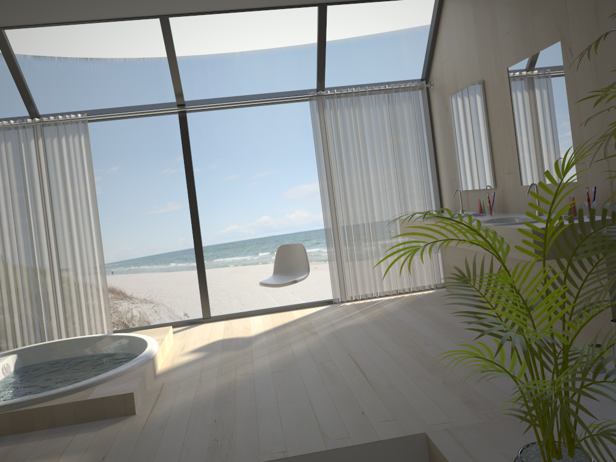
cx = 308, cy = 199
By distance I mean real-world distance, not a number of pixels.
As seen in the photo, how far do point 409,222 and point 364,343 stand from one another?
1433 millimetres

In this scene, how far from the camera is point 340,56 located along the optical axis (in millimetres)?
15419

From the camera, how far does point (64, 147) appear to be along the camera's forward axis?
16.1 ft

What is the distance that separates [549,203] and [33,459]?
2550 mm

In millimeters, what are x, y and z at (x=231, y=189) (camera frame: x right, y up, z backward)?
(-2198, 285, -15380)

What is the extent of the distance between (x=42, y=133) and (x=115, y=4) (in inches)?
58.7

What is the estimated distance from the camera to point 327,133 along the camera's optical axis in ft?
17.3

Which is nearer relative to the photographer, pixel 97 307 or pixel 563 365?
pixel 563 365

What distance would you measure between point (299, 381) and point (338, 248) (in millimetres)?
2147

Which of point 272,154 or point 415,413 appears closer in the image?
point 415,413

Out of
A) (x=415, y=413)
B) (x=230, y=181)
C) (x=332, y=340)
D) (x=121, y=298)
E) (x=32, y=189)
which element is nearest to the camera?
(x=415, y=413)

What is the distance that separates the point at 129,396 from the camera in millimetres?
2950

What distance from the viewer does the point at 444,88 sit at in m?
5.06

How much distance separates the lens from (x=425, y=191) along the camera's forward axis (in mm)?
5364

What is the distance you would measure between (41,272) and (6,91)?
33.4ft

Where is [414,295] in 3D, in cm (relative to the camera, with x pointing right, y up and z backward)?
(105, -95, -524)

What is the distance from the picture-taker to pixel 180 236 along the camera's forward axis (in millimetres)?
15052

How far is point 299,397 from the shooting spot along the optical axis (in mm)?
2917

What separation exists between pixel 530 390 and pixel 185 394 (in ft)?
7.48

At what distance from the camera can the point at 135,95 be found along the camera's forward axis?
48.6 feet

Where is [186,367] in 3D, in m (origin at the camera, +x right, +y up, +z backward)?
(-0.86, -1.18, -3.74)

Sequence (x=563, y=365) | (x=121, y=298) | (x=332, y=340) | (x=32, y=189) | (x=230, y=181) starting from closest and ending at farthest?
(x=563, y=365) → (x=332, y=340) → (x=32, y=189) → (x=121, y=298) → (x=230, y=181)

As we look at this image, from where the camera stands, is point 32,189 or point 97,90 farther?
point 97,90
